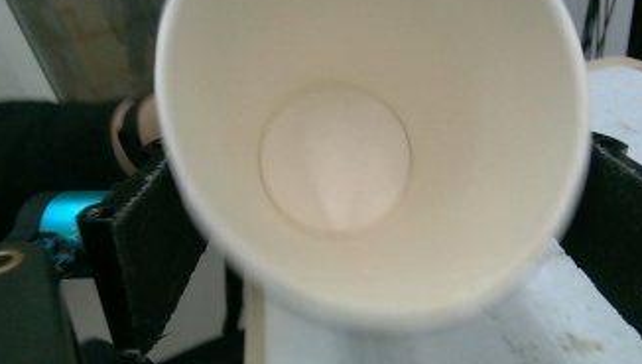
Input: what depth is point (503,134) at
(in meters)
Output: 0.094
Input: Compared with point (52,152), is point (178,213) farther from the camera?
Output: no
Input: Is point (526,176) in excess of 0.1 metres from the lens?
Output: no
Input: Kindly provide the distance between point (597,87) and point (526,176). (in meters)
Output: 0.547
